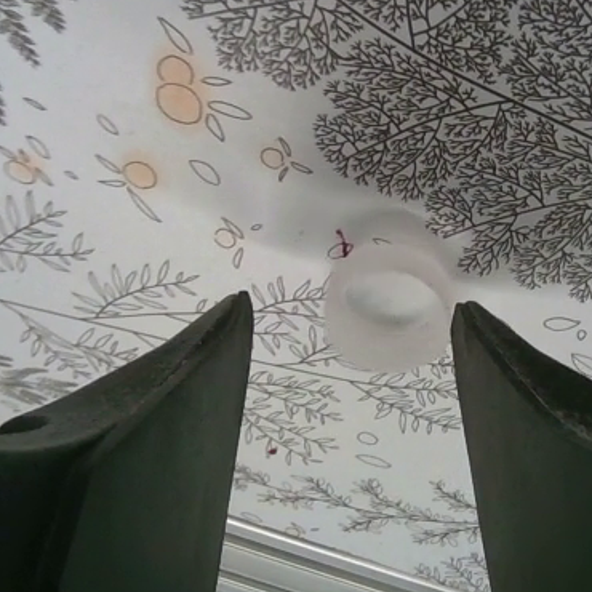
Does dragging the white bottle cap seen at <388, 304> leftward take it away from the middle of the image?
no
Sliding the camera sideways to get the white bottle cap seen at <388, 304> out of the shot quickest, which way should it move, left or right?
left
